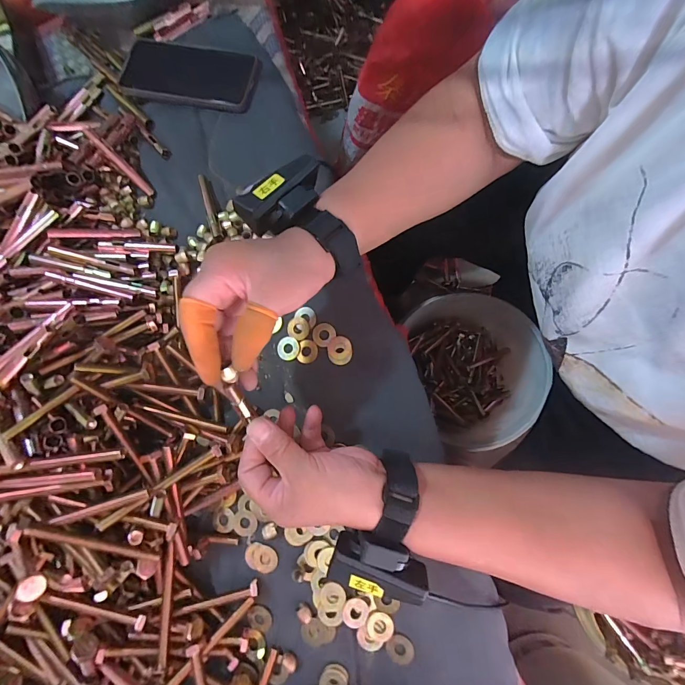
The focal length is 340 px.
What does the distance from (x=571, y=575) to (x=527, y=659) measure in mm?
515

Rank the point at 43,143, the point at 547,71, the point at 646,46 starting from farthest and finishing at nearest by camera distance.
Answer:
the point at 43,143
the point at 547,71
the point at 646,46

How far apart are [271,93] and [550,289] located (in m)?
0.385

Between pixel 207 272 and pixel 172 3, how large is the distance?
499 millimetres

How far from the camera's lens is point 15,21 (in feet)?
1.534

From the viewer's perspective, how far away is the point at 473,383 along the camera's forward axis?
65.4cm

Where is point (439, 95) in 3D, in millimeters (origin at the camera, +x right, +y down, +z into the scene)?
(81, -206, 284)

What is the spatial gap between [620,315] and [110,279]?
1.511 ft

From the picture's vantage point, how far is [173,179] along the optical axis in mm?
414

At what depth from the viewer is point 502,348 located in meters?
0.676

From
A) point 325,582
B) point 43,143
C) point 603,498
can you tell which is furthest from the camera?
point 43,143

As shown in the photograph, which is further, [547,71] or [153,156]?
[153,156]

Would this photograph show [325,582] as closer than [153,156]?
Yes

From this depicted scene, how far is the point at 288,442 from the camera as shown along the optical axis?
0.838 ft

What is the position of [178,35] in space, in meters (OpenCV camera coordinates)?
(-0.211, -0.395, 0.438)

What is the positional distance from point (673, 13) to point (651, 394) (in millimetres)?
222

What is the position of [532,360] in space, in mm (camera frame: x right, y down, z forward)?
(324, 30, 581)

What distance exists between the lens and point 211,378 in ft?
0.741

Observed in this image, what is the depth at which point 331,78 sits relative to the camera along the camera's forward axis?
0.916 metres

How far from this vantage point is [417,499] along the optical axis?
24.2 centimetres

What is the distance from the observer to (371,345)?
1.153ft

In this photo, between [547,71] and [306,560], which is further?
[306,560]

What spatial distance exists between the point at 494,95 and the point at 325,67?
0.866 meters
